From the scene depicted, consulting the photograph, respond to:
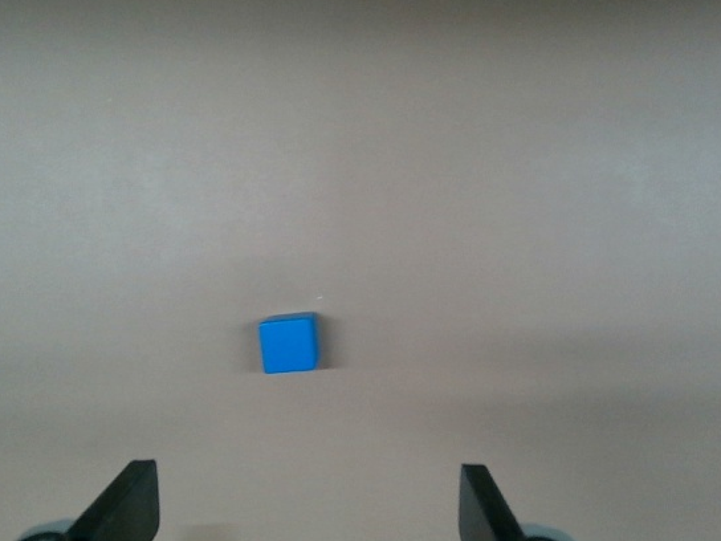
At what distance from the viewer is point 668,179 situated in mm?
513

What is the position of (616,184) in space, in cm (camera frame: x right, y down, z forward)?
(25.4, -8.4, 51.5)

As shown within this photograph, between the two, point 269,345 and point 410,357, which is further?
point 410,357

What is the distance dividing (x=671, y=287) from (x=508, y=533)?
49.5cm

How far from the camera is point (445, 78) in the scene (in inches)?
20.14

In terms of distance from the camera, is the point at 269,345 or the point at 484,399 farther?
the point at 484,399

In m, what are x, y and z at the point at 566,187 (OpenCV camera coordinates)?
(0.204, -0.082, 0.515)

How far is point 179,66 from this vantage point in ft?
1.686

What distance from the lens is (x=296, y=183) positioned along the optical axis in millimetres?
519

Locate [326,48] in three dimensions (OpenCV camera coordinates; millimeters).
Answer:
(-34, -219, 511)

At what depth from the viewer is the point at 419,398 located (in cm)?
52.9

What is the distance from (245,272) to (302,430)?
17.6 cm

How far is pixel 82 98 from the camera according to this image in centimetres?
51.7

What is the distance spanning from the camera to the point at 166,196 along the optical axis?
1.709ft

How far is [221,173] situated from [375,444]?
322 mm

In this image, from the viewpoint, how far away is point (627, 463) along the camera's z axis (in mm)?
529

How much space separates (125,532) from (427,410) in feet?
1.419

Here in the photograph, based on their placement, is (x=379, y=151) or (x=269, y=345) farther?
(x=379, y=151)

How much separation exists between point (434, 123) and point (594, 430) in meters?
0.354

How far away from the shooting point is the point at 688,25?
506 millimetres

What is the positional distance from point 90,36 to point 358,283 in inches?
14.42
